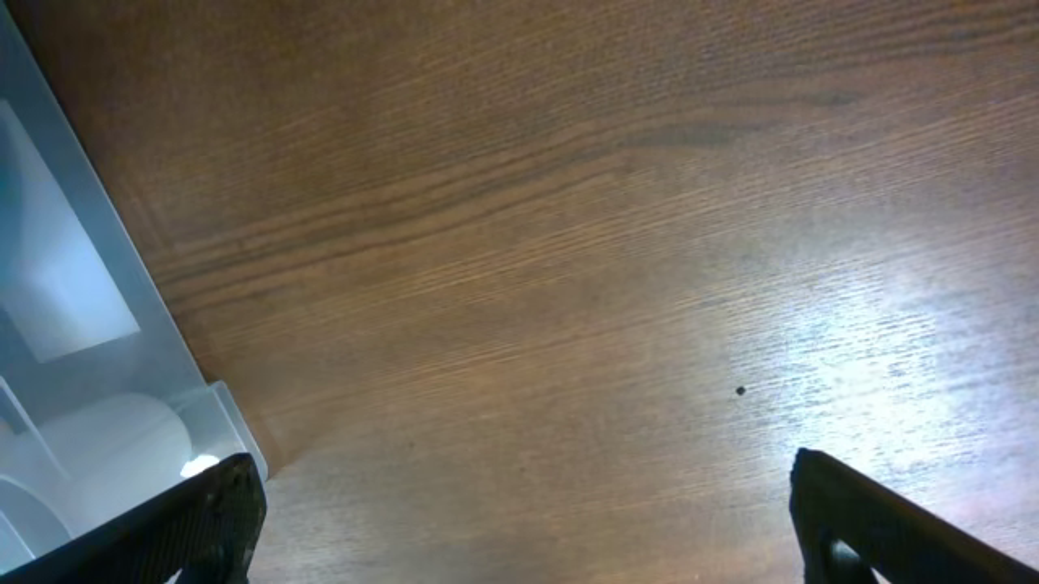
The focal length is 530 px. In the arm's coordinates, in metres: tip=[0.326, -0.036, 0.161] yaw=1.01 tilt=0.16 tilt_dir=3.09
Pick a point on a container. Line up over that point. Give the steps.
Container: at (67, 325)
Going straight down, the gripper lands at: (543, 262)
Gap right in the image ≈ -0.258 m
Gap up in the image ≈ -0.040 m
Image right, in the arm's axes = (cos(yaw), sin(yaw)) = (cos(1.01), sin(1.01)) = (0.532, 0.847)
Image up, in the arm's axes = (-sin(yaw), cos(yaw)) = (-0.847, 0.532)
Move = gap right × image right + gap up × image up = -0.258 × (0.532, 0.847) + (-0.040) × (-0.847, 0.532) = (-0.103, -0.240) m
New position = tip + move = (0.326, -0.036) + (-0.103, -0.240) = (0.223, -0.276) m
Length of the move = √((-0.103)² + (-0.240)²) = 0.261 m
Already lined up (within 0.02 m)? 0.261 ≥ 0.02, so no
